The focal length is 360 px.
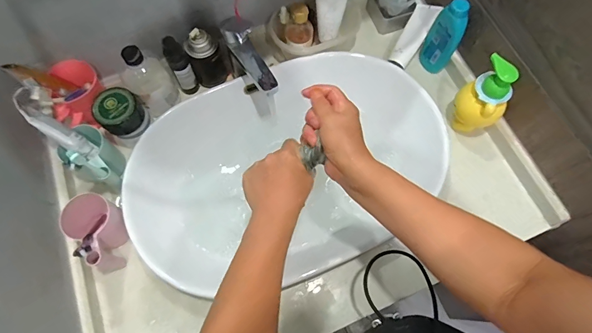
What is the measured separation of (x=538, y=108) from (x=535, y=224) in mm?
207

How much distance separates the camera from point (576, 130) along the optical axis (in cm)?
54.3

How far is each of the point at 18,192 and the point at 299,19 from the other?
0.54 metres

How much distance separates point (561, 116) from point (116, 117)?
2.374 feet

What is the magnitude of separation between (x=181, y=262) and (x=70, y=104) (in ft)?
1.12

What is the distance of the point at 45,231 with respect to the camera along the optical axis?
0.58 metres

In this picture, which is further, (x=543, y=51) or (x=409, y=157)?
(x=409, y=157)

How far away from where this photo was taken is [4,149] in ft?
1.81

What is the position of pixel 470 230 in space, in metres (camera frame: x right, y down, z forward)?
(0.178, 0.065, 0.367)

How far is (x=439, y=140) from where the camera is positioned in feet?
2.12

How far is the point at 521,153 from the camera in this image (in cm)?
66.4

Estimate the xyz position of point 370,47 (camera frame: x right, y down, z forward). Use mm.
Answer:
(181, -291, 884)

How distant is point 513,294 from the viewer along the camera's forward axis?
1.056 feet

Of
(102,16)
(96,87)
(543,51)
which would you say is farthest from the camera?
(96,87)

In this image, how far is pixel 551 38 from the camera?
0.54 metres

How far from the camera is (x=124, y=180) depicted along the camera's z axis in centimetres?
62.8

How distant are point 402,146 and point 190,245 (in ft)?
1.41

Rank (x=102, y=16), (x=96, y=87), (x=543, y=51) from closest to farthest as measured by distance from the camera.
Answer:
(x=543, y=51), (x=102, y=16), (x=96, y=87)

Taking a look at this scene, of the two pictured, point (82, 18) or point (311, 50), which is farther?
point (311, 50)

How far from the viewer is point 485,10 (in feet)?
2.07

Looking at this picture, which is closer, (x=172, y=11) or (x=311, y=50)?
(x=172, y=11)

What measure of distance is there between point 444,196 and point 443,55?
0.904ft

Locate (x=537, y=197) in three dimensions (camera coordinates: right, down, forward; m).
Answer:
(0.434, 0.056, 0.652)
